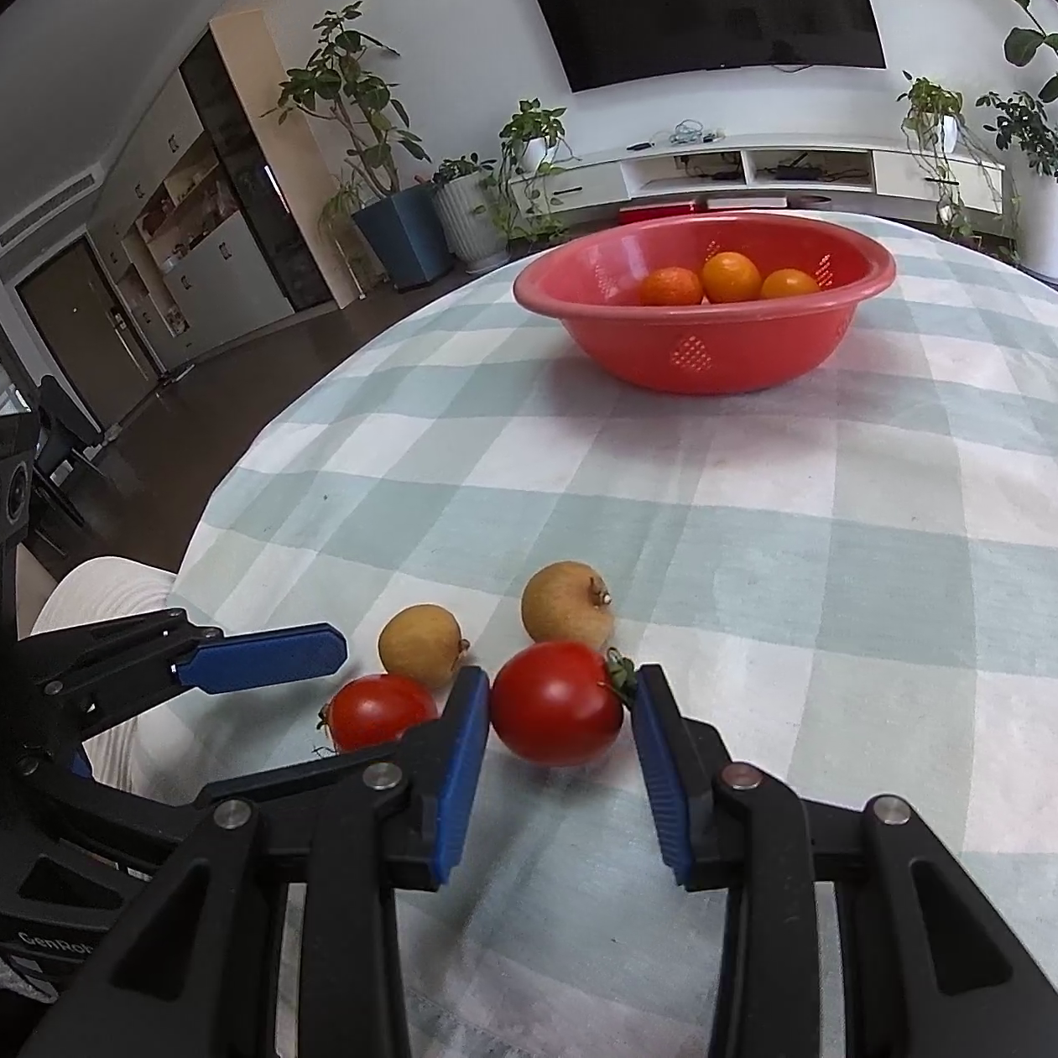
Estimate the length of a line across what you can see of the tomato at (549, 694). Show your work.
Real size ≈ 3.0 cm
Endpoints: (529, 647), (578, 764)
Apparent size = sqrt((578 - 529)^2 + (764 - 647)^2) = 127 px
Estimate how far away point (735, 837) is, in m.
0.067
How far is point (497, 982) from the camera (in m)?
0.092
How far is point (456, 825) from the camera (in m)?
0.078
